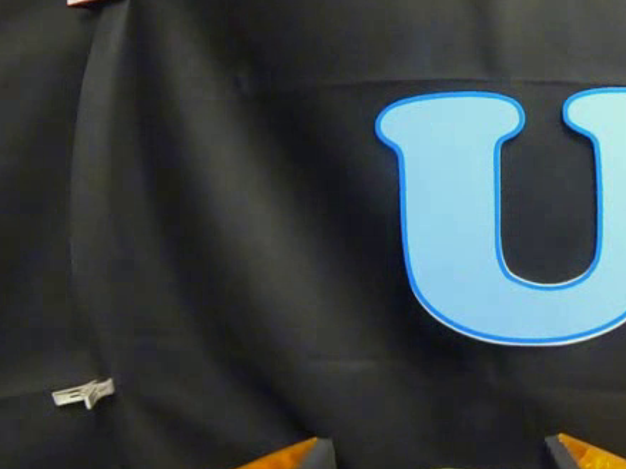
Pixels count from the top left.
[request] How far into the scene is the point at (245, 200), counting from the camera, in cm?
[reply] 57.7 cm
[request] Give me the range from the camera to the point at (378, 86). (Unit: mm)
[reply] 486 mm
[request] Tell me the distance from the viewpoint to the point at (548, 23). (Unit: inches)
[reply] 15.5 in
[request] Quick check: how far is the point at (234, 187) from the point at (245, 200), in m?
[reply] 0.026 m
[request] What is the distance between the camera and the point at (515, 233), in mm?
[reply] 427 mm
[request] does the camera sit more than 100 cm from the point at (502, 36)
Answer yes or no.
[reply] no
